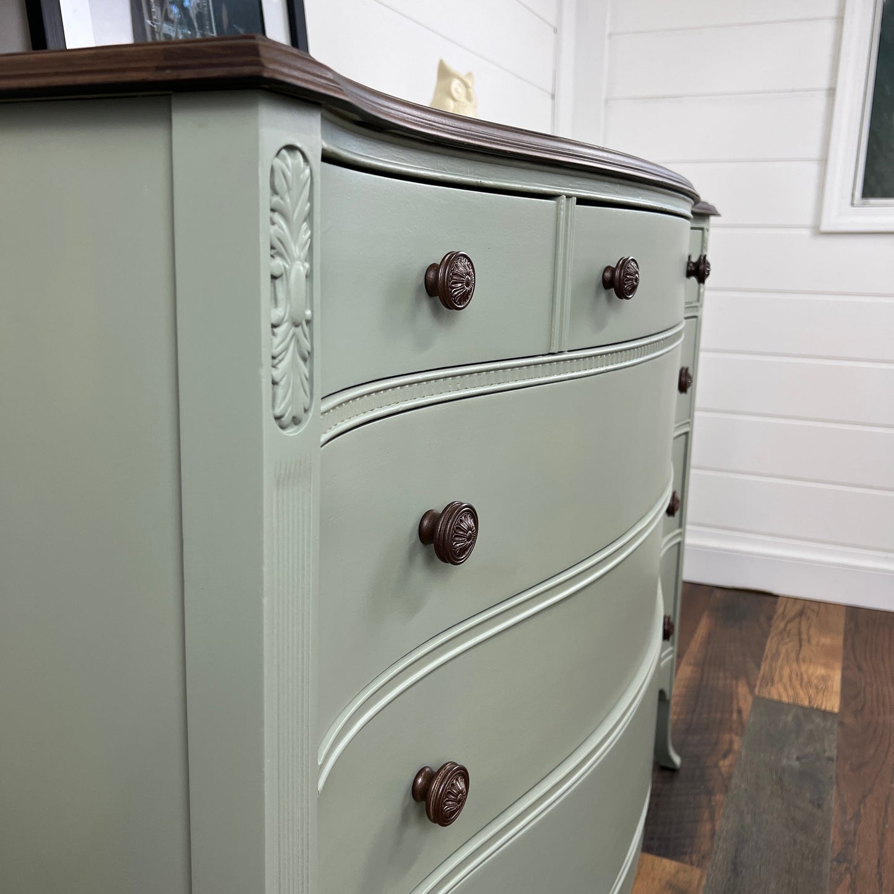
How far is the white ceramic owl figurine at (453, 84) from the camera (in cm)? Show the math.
Edge pixels: (442, 59), (432, 107)
True span ≈ 7.3 cm
Apparent span = √((442 - 432)² + (107 - 59)²) = 49 px
Focal length ≈ 860 px
Depth = focal length × true span / apparent span = 860 × 7.3 / 49 = 128.1 cm
